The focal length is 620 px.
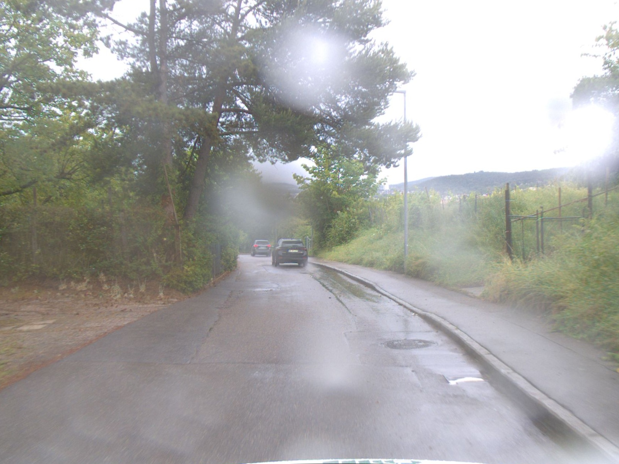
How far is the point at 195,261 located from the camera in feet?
53.5

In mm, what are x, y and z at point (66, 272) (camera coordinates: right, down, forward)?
(-5720, 909, 15054)

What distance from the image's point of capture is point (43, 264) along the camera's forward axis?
15022mm

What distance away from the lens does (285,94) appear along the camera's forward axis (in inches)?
677

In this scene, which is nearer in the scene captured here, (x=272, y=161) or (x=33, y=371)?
(x=33, y=371)

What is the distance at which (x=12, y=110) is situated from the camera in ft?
76.5

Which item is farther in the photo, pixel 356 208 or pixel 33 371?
pixel 356 208

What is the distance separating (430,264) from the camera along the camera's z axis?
1881 cm

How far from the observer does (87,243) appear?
15.1 metres

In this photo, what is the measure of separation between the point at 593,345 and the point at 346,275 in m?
18.4

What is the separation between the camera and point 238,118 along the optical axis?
17284mm

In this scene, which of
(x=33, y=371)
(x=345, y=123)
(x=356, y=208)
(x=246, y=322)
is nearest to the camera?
(x=33, y=371)

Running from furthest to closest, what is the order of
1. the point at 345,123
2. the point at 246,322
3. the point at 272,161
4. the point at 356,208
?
the point at 356,208
the point at 272,161
the point at 345,123
the point at 246,322

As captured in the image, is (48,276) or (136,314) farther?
(48,276)

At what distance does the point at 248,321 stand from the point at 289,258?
21.9m

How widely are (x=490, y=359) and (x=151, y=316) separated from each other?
6770 mm

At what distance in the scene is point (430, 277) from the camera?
1869 cm

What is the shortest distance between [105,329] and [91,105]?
6296 millimetres

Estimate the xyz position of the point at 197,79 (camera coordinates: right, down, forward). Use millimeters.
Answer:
(-3208, -4186, 18166)

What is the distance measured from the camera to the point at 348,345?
338 inches

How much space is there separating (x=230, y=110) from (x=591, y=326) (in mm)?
14562

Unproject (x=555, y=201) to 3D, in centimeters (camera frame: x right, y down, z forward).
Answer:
(762, -91, 1899)

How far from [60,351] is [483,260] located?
12117mm
